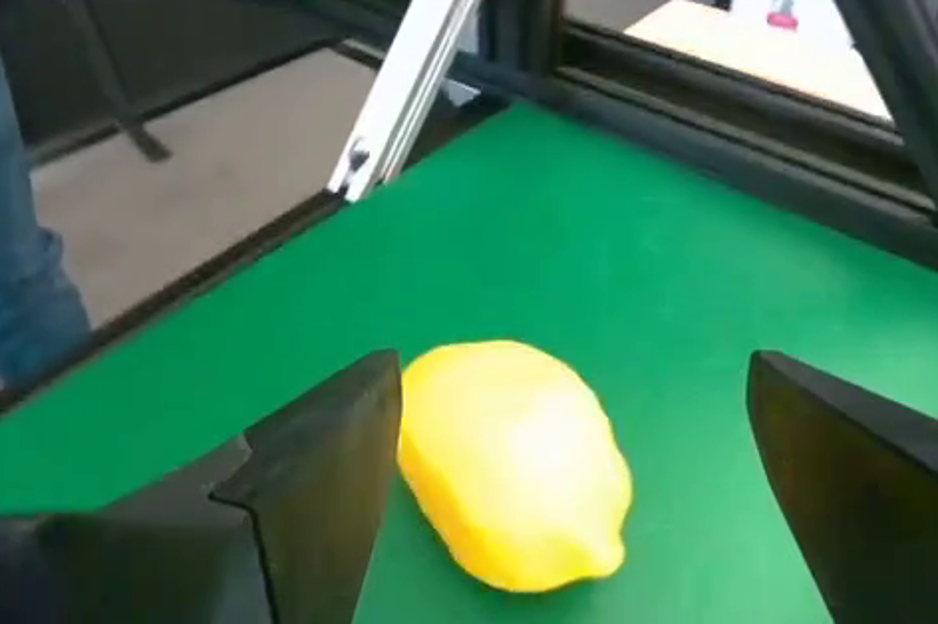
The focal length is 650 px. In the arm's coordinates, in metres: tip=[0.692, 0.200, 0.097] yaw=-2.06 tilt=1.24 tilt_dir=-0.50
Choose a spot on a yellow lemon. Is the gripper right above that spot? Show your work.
Yellow lemon: at (513, 462)
Going straight down, the gripper lands at: (560, 515)
Error right in the picture ≈ -0.011 m
Error up in the picture ≈ 0.009 m
Picture right, in the arm's axes = (cos(yaw), sin(yaw)) = (cos(-2.06), sin(-2.06)) = (-0.470, -0.883)
Picture up, in the arm's axes = (-sin(yaw), cos(yaw)) = (0.883, -0.470)
Move = error right · picture right + error up · picture up = -0.011 · (-0.470, -0.883) + 0.009 · (0.883, -0.470) = (0.013, 0.005) m
Target = tip + move = (0.692, 0.200) + (0.013, 0.005) = (0.705, 0.205) m
Distance to move = √(0.013² + 0.005²) = 0.014 m
Lined up (within 0.02 m)? 0.014 < 0.02, so yes
